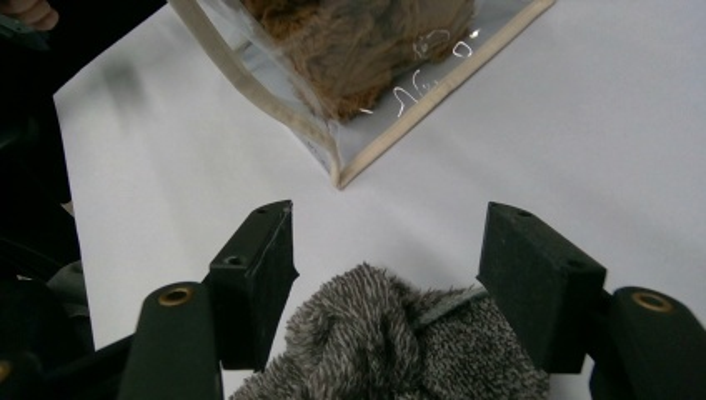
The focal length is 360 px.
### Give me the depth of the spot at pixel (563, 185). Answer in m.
0.180 meters.

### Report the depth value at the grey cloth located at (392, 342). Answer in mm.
163 millimeters.

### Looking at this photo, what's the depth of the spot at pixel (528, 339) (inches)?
3.1 inches.

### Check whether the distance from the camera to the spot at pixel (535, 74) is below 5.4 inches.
No.

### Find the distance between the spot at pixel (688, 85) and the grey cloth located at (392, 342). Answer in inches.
7.7 inches.

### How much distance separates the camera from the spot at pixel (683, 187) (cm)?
15.9 centimeters.

